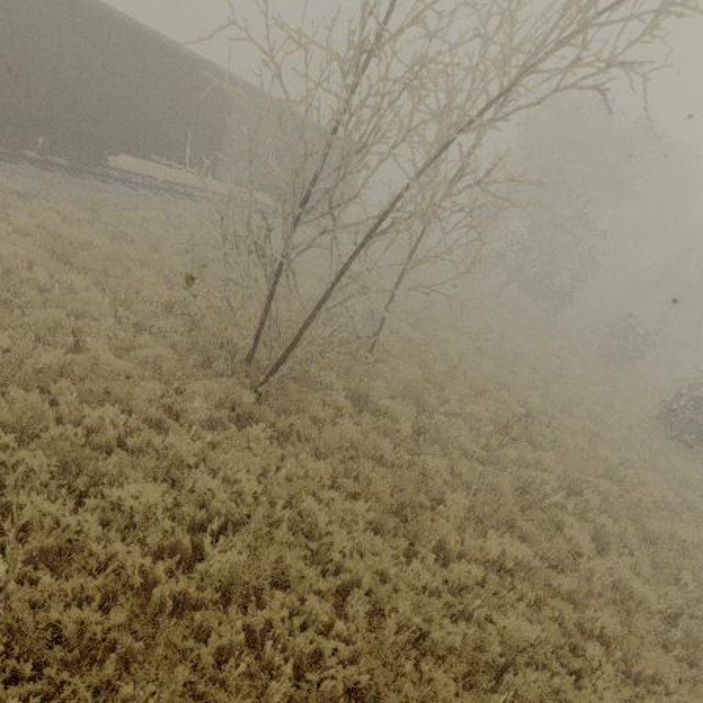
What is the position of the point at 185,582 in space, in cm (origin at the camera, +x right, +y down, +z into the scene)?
(-170, 242, 508)

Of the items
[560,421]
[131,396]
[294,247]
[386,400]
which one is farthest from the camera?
[560,421]

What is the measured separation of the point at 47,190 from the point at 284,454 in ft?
41.4

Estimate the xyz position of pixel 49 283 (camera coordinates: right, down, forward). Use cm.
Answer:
(-582, -123, 1048)

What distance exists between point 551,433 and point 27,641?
1205 cm

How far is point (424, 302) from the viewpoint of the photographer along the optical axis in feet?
80.8

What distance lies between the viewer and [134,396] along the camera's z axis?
25.9ft

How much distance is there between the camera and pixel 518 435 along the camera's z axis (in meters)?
13.0

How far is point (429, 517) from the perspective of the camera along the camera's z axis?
753cm

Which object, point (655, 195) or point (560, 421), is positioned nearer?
point (560, 421)

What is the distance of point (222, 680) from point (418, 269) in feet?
101

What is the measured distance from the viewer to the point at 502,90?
334 inches

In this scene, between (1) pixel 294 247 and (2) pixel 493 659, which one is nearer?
(2) pixel 493 659

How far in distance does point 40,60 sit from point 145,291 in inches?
332

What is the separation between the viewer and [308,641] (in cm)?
491

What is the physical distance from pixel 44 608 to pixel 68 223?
39.4ft

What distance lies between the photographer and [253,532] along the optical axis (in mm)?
6276

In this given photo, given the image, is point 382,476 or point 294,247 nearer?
point 382,476

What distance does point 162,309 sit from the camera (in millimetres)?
10722

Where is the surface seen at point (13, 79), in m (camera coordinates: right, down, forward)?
(-8.97, -7.12, 15.22)

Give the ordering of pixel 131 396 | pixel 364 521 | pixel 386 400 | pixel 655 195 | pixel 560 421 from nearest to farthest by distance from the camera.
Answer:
pixel 364 521
pixel 131 396
pixel 386 400
pixel 560 421
pixel 655 195

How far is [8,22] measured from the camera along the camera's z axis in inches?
576

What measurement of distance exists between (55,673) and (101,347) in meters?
5.97
